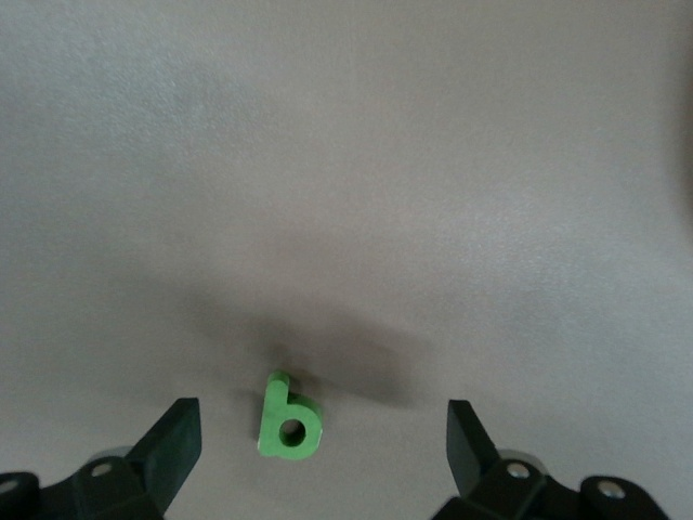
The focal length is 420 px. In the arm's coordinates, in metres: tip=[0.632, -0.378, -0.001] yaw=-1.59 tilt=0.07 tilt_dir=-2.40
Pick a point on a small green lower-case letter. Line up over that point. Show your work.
Small green lower-case letter: pixel (285, 408)
Where the gripper would land: (323, 423)
Gap right in the picture ≈ -0.015 m
Gap up in the picture ≈ 0.008 m
Picture right, in the arm's axes = (cos(yaw), sin(yaw)) = (cos(-1.59), sin(-1.59)) = (-0.019, -1.000)
Picture up, in the arm's axes = (-sin(yaw), cos(yaw)) = (1.000, -0.019)
Move = gap right × picture right + gap up × picture up = -0.015 × (-0.019, -1.000) + 0.008 × (1.000, -0.019) = (0.008, 0.015) m
Goal = tip + move = (0.632, -0.378) + (0.008, 0.015) = (0.640, -0.363) m
Length of the move = √(0.008² + 0.015²) = 0.017 m
Lined up before moving (within 0.02 m)? 0.017 < 0.02, so yes
